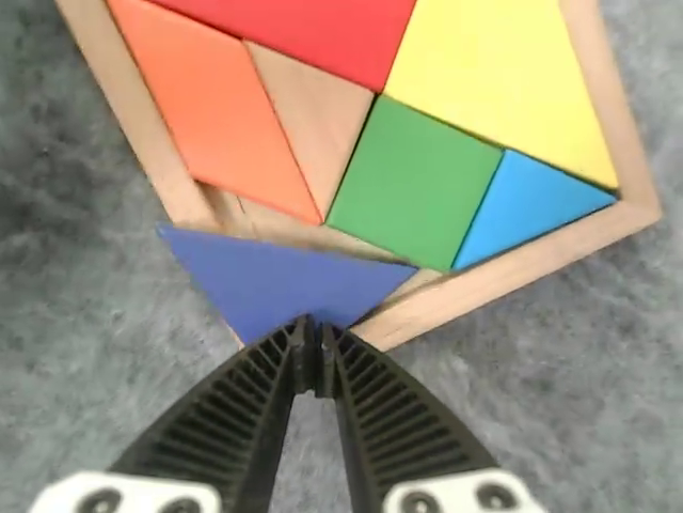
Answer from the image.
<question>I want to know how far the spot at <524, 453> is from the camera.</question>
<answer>14.8 centimeters</answer>
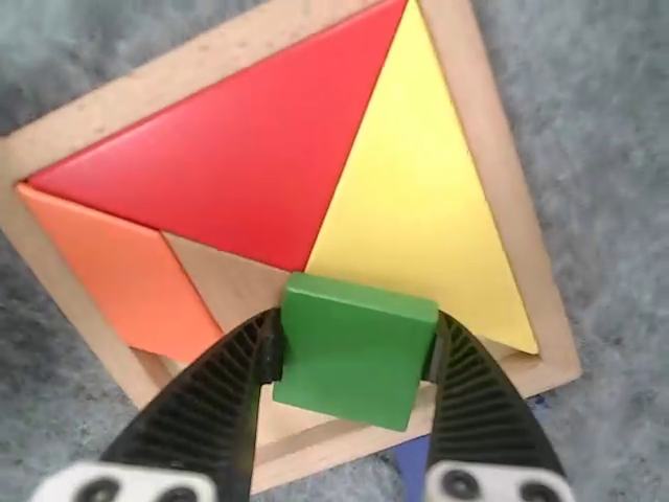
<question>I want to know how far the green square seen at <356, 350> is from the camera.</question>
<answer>11.9 centimeters</answer>
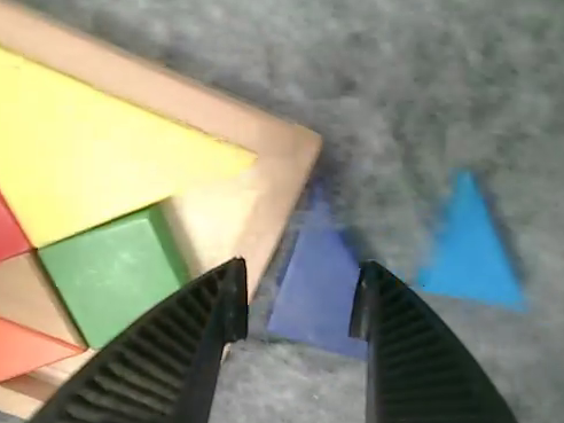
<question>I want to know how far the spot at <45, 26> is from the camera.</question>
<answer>13.1 centimeters</answer>
